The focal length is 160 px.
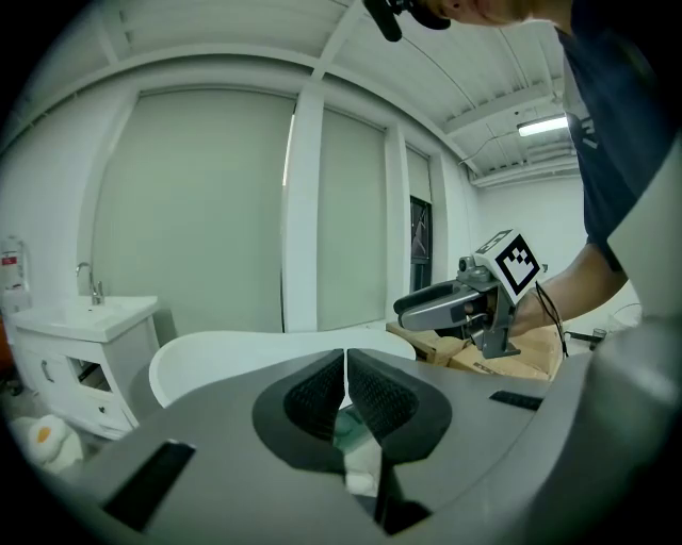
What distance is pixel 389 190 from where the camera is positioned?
1.456 meters

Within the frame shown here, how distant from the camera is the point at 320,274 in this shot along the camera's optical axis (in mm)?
1205

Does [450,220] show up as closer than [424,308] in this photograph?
No

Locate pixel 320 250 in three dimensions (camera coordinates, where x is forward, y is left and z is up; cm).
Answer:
(119.4, 17.1, 16.4)

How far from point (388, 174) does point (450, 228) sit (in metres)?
1.048

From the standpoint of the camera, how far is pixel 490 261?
14.8 cm

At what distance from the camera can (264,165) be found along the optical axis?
94.9 cm

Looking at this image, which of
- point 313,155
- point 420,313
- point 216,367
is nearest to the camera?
point 420,313

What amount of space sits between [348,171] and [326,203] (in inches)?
15.40

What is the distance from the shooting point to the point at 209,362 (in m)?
0.599

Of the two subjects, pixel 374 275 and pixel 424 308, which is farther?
pixel 374 275

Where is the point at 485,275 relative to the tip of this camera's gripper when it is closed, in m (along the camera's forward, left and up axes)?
(0.049, -0.166, 0.050)

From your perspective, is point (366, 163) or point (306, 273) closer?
point (306, 273)

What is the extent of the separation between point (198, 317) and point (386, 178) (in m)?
1.956

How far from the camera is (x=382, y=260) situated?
1.481 metres

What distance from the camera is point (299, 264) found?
101.1 cm

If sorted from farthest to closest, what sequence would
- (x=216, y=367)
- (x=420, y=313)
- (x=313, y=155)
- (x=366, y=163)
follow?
(x=366, y=163) > (x=313, y=155) > (x=216, y=367) > (x=420, y=313)

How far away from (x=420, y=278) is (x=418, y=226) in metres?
0.703

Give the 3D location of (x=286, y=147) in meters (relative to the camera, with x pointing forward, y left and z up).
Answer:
(1.005, 0.431, 0.951)

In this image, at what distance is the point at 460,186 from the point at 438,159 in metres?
0.596

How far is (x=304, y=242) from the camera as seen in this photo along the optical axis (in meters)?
1.018

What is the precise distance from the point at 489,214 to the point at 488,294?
338.1 centimetres

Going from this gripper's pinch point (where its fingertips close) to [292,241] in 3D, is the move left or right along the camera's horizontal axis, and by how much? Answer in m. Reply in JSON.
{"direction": "left", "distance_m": 0.326}

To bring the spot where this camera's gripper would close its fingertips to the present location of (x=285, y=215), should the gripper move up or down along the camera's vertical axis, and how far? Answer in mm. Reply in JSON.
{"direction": "up", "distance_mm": 427}

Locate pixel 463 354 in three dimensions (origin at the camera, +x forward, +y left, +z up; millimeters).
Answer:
(794, -739, -511)

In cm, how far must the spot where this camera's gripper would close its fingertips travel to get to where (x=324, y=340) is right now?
98.3

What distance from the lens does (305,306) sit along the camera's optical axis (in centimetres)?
104.3
